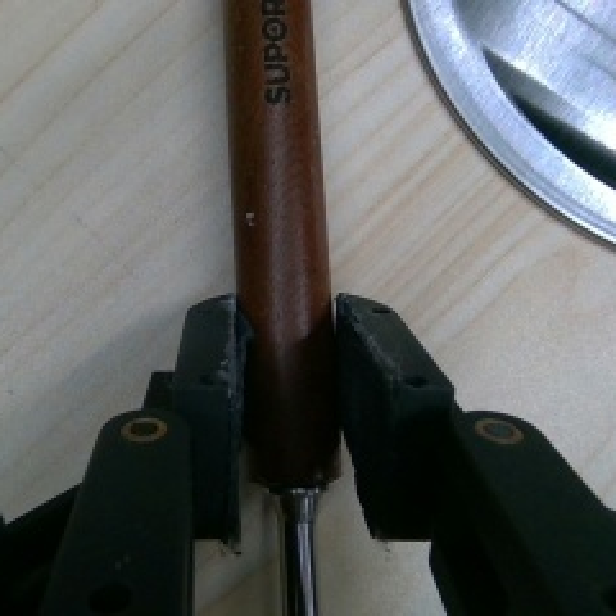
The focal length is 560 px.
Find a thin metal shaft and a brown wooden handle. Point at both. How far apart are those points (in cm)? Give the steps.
Thin metal shaft: pixel (296, 501), depth: about 8.5 cm
Brown wooden handle: pixel (278, 198), depth: about 9.0 cm
Difference across the image: about 4.7 cm
Depth difference = 9.0 - 8.5 = 0.5 cm
Distance = sqrt(difference across the image^2 + depth difference^2) = sqrt(4.7^2 + 0.5^2) = 4.7 cm
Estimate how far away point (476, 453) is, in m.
0.065
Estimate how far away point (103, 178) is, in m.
0.117
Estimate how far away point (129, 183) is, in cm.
11.7
